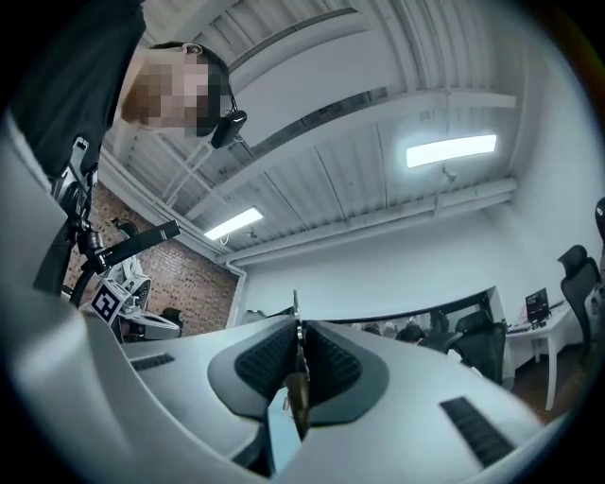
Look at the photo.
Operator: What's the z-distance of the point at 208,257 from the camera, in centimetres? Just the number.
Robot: 262.4
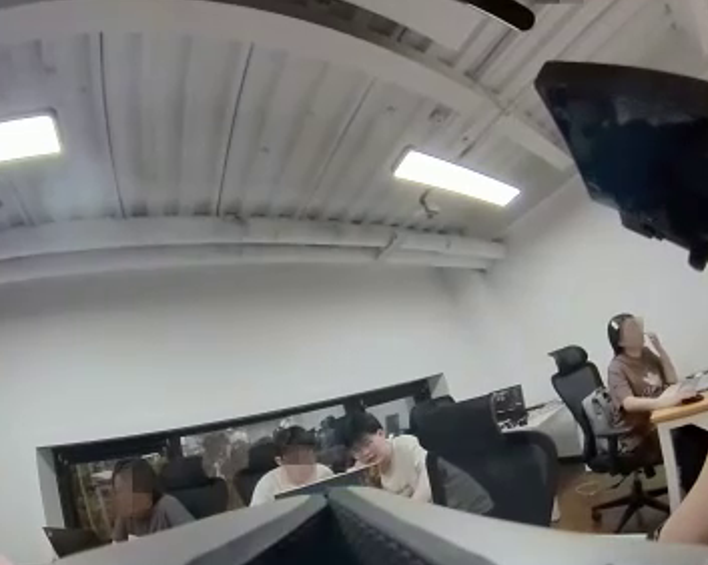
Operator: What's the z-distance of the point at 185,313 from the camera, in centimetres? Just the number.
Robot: 205.2
